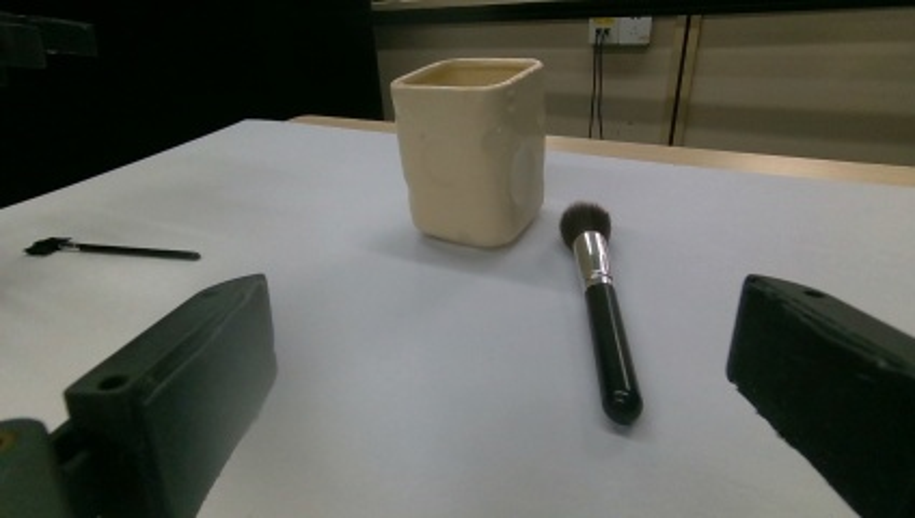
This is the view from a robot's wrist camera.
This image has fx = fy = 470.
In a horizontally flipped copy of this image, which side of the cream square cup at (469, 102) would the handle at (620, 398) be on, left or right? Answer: left
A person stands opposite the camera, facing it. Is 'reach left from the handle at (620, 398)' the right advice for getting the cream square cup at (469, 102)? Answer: no
